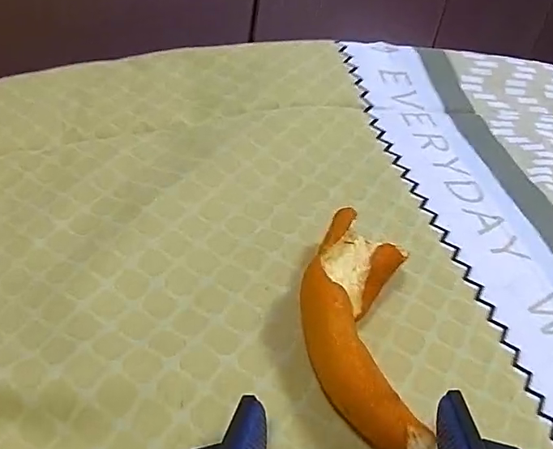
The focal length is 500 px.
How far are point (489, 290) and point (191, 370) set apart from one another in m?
0.111

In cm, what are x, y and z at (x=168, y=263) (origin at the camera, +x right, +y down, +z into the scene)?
(-3.6, 1.2, 16.4)

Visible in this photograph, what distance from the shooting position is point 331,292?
5.63 inches

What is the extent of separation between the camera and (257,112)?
0.230 meters

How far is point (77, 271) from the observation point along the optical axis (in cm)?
15.8

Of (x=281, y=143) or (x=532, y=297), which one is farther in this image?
(x=281, y=143)

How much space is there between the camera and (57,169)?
0.633 feet

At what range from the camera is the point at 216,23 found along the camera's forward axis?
21.77 inches

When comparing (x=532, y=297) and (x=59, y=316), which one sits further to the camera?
(x=532, y=297)

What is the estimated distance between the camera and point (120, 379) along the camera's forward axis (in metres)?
0.132

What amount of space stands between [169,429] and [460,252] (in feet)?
0.417

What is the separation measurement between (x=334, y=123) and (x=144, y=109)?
90 mm

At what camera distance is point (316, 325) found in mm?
137

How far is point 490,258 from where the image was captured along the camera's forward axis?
0.611ft

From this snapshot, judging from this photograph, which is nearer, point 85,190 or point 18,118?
point 85,190

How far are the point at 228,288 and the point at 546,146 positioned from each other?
20.5cm

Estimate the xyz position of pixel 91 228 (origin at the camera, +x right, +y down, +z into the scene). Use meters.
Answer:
(-0.067, 0.000, 0.172)
